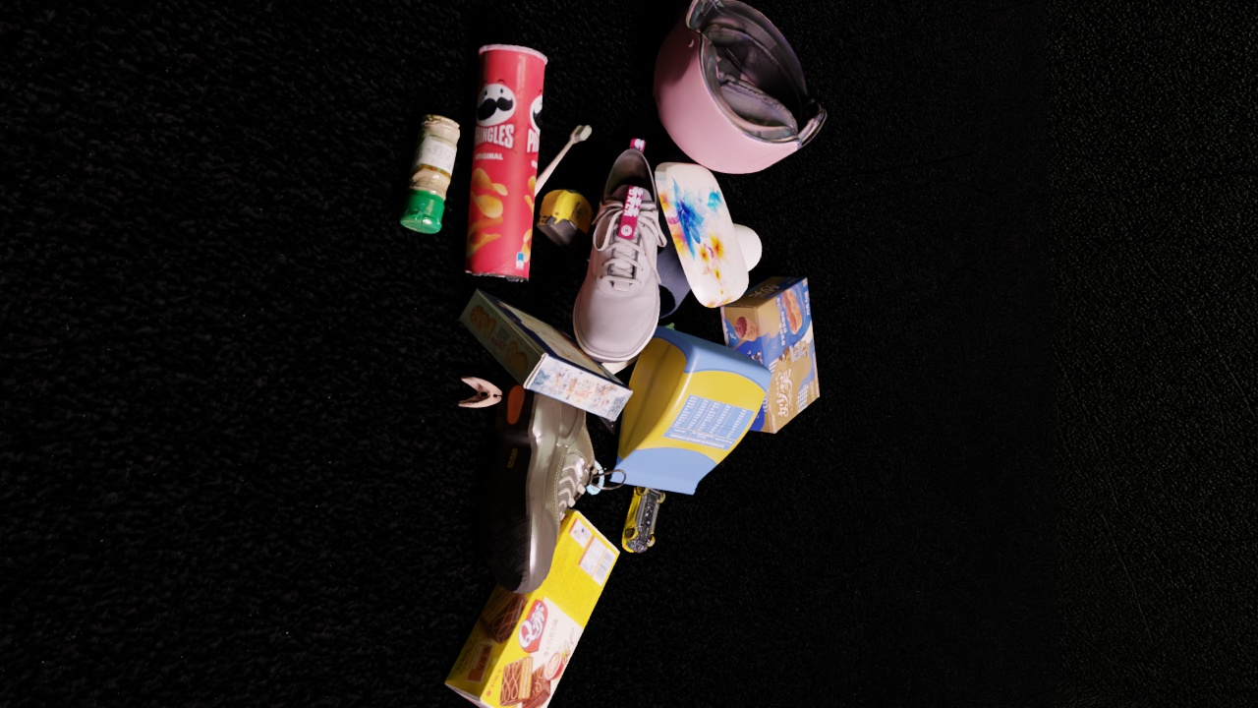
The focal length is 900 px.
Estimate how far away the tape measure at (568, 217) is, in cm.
104.3
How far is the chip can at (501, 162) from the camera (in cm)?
93.9
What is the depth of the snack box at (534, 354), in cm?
95.5
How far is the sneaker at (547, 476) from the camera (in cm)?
101.2
